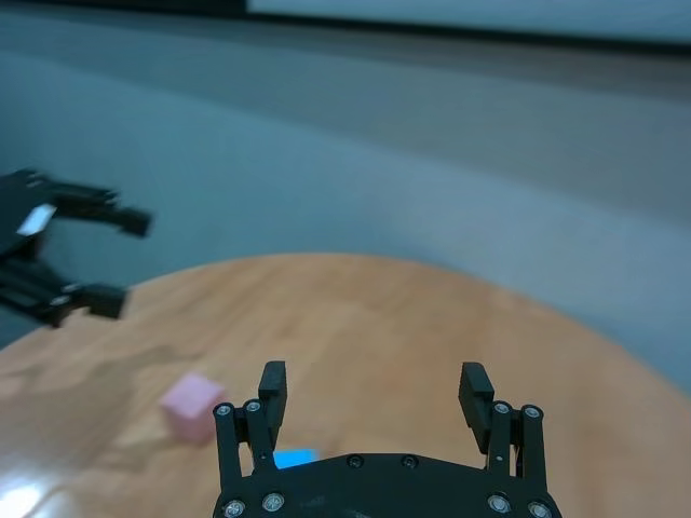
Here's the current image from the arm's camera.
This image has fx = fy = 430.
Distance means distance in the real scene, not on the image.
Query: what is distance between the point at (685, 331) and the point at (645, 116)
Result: 0.192 m
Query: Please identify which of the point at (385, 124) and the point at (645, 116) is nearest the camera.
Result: the point at (645, 116)
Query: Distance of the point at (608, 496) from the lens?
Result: 0.265 m
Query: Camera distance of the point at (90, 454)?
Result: 0.275 m
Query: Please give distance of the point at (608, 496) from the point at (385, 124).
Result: 0.395 m
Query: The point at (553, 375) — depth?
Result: 0.356 m
